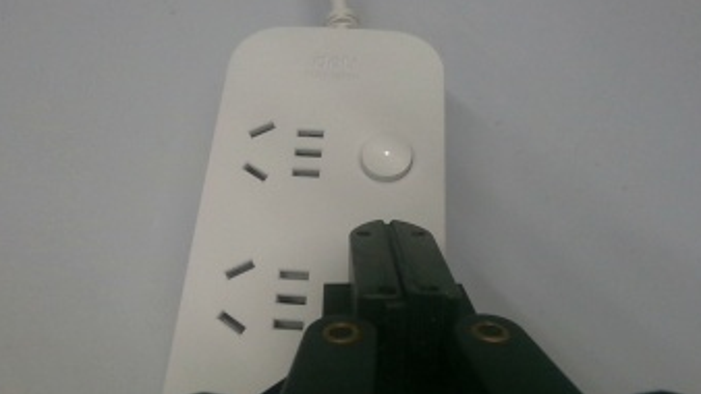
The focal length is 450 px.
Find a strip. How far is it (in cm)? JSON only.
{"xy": [314, 189], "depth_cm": 11.8}
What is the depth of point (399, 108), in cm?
12.7
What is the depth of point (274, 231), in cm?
11.4
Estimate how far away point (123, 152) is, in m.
0.160
